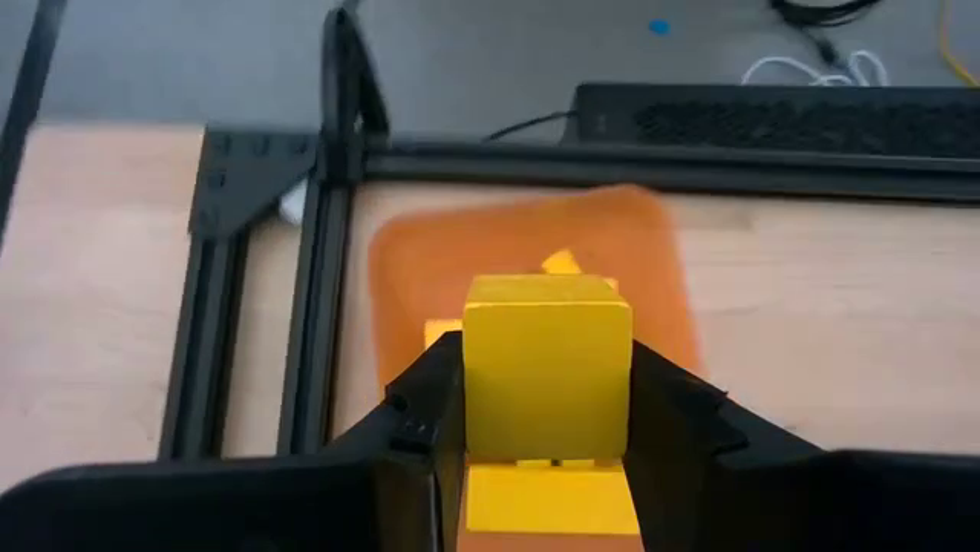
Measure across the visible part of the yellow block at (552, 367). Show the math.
Physical span ≈ 3.0 cm
Opposite edges: (464, 367), (630, 367)
Span in the image = 630 − 464 = 166 px
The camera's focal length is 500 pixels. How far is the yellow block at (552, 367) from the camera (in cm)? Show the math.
Depth = focal length × physical span ÷ span in the image = 500 × 3.0 ÷ 166 = 9.0 cm
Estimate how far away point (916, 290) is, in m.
0.270
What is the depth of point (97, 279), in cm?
26.5
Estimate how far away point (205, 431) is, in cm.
23.1
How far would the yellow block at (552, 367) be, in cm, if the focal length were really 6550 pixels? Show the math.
Depth = focal length × physical span ÷ span in the image = 6550 × 3.0 ÷ 166 = 118.4 cm
